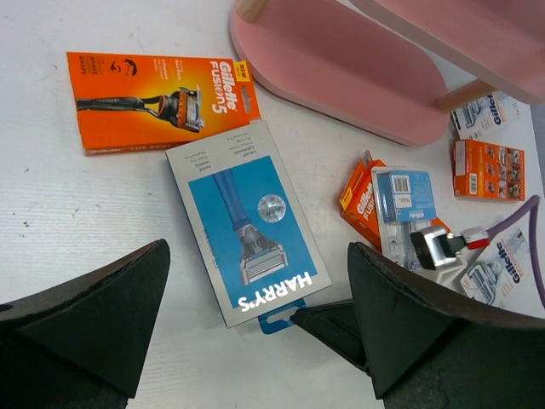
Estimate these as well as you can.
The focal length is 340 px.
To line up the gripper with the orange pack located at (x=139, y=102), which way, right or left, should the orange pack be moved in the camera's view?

right

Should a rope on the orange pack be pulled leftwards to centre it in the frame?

no

